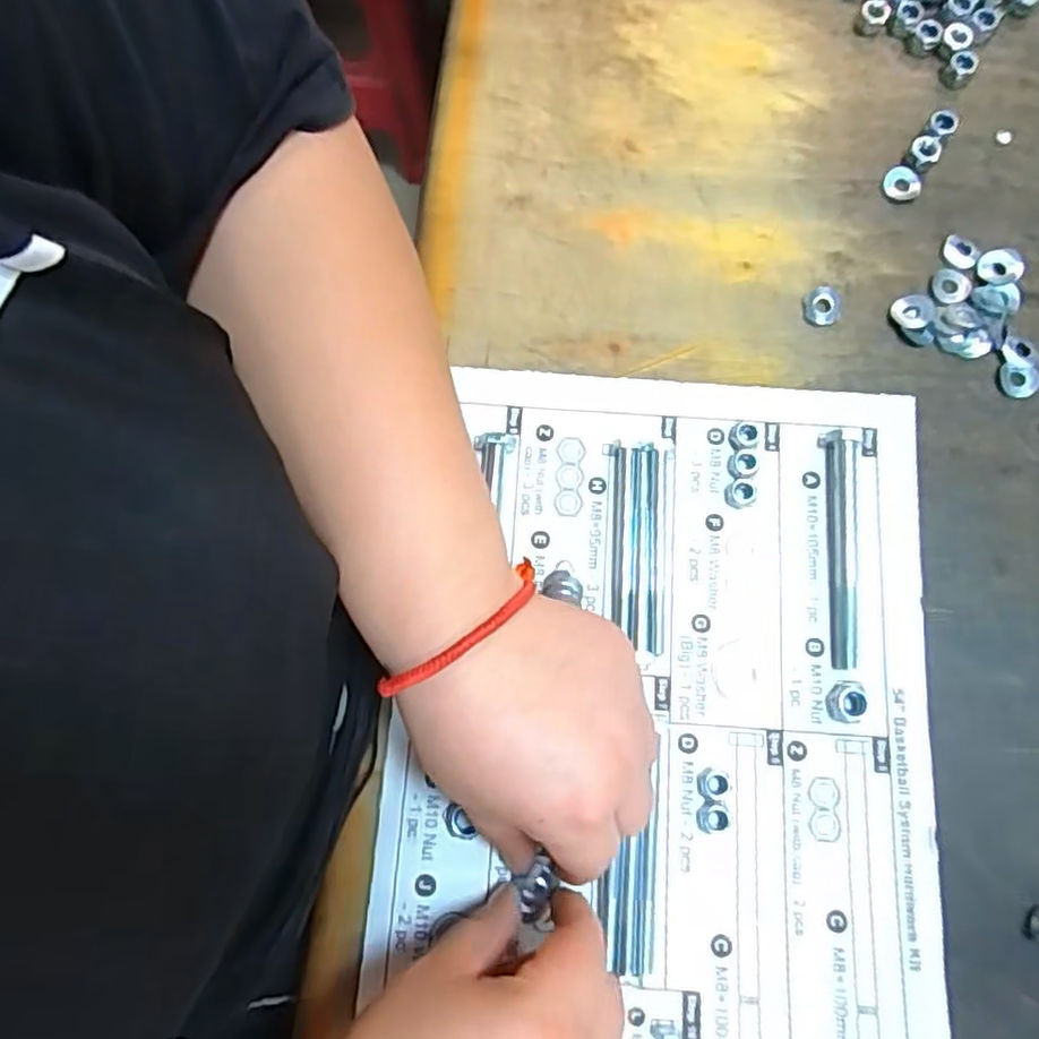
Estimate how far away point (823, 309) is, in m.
0.377
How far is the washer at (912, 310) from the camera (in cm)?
37.5
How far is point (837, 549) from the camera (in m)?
0.335
